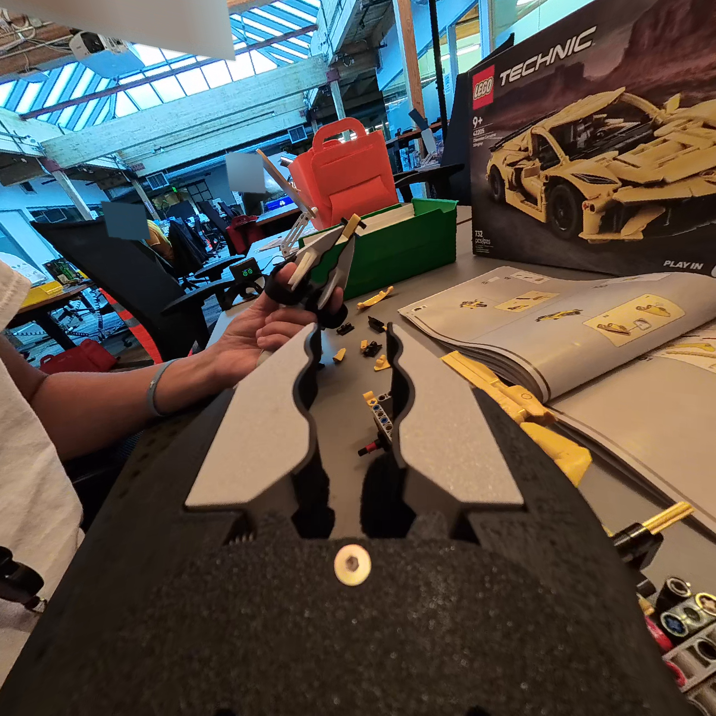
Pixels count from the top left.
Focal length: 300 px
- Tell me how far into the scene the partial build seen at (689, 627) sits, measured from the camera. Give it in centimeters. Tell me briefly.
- The partial build seen at (689, 627) sits 10.9 centimeters from the camera.
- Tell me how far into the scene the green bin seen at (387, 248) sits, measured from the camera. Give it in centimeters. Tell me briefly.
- The green bin seen at (387, 248) sits 51.7 centimeters from the camera.
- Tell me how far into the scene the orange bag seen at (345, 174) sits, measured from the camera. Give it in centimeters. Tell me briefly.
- The orange bag seen at (345, 174) sits 94.9 centimeters from the camera.
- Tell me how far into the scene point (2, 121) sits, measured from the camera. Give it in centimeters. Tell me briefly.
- Point (2, 121) sits 434.2 centimeters from the camera.
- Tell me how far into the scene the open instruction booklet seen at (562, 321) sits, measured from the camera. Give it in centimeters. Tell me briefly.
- The open instruction booklet seen at (562, 321) sits 26.6 centimeters from the camera.
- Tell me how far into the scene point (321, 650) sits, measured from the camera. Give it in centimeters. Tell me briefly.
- Point (321, 650) sits 4.1 centimeters from the camera.
